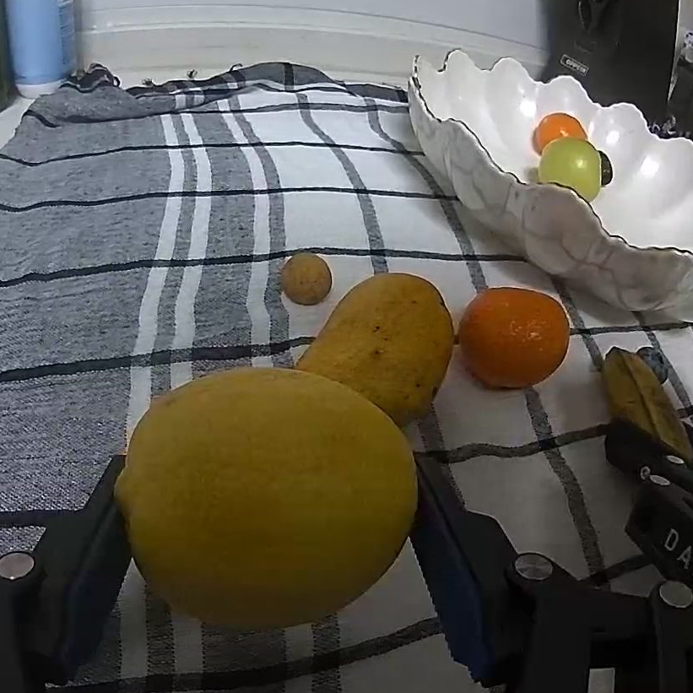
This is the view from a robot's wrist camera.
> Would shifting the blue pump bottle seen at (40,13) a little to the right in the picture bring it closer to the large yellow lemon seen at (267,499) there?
yes
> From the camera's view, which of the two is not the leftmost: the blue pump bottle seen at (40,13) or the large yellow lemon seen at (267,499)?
the large yellow lemon
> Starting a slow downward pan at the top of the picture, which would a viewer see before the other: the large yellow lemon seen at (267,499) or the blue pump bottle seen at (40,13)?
the blue pump bottle
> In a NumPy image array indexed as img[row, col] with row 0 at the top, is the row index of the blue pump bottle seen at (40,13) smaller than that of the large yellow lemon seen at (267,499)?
yes
